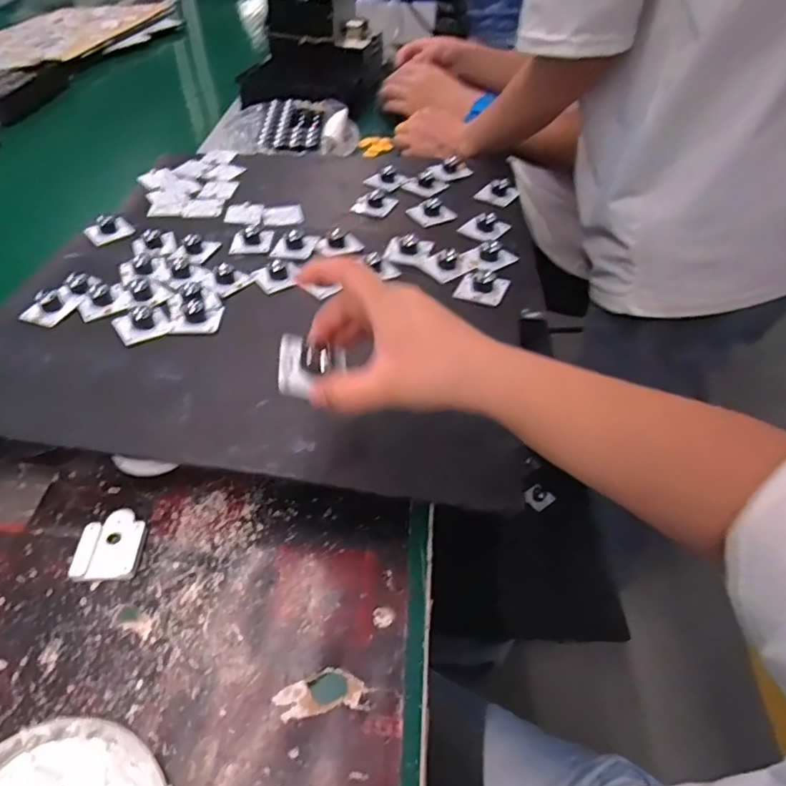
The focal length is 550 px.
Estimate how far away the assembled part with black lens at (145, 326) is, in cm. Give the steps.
Edges: (116, 333), (168, 317)
True size ≈ 4.8 cm
Size in pixels = √((168 − 116)² + (333 − 317)²) = 54 px
Depth = focal length × true size / size in pixels = 550 × 4.8 / 54 = 48.9 cm
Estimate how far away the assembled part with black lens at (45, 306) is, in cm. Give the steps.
Edges: (18, 319), (81, 298)
True size ≈ 6.2 cm
Size in pixels = √((81 − 18)² + (319 − 298)²) = 66 px
Depth = focal length × true size / size in pixels = 550 × 6.2 / 66 = 51.7 cm
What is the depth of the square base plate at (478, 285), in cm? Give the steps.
Edges: (459, 281), (506, 293)
True size ≈ 4.5 cm
Size in pixels = √((506 − 459)² + (293 − 281)²) = 49 px
Depth = focal length × true size / size in pixels = 550 × 4.5 / 49 = 50.5 cm
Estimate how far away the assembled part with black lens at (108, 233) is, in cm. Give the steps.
Edges: (85, 236), (127, 221)
True size ≈ 5.0 cm
Size in pixels = √((127 − 85)² + (236 − 221)²) = 45 px
Depth = focal length × true size / size in pixels = 550 × 5.0 / 45 = 61.1 cm
